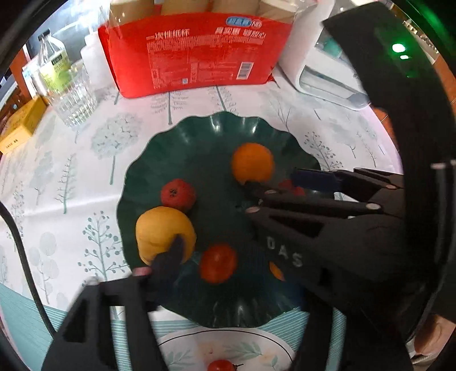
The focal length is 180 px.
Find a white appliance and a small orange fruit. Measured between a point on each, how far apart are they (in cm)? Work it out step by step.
White appliance: pixel (315, 64), depth ~ 22.2 cm
Small orange fruit: pixel (252, 161), depth ~ 16.3 cm
Difference across the image ~ 24.3 cm
Depth difference = 22.2 - 16.3 = 5.9 cm
Total distance = sqrt(difference across the image**2 + depth difference**2) = sqrt(24.3**2 + 5.9**2) = 25.0 cm
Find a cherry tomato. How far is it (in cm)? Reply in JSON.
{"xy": [219, 260], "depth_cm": 14.6}
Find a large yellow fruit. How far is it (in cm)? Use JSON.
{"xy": [159, 226], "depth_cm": 12.1}
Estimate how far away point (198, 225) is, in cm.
17.5
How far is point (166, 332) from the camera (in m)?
0.133
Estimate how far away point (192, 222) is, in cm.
17.5
